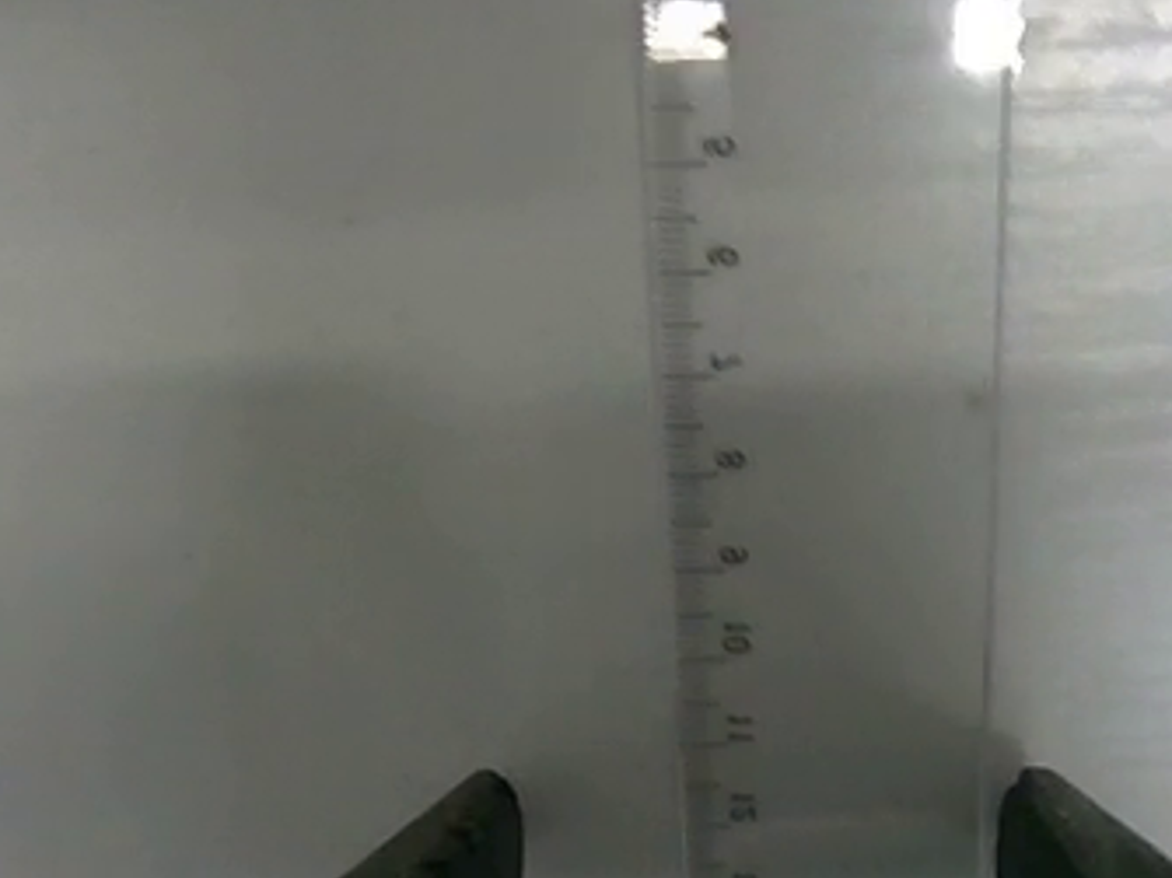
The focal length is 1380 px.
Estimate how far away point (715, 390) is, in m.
0.134
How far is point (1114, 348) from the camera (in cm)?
13.3
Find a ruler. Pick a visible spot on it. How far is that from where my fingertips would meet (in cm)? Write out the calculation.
Where the fingertips would meet: at (757, 803), depth ≈ 14.9 cm
Ruler: at (834, 19), depth ≈ 12.3 cm
Ahead = object depth - fingertip depth = 12.3 - 14.9 = -2.6 cm
Right of the fingertips ≈ 0.7 cm
Down from the fingertips ≈ -7.4 cm
Distance = √(ahead² + right² + down²) = √((-2.6)² + 0.7² + (-7.4)²) = 7.9 cm
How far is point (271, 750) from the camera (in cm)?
14.8
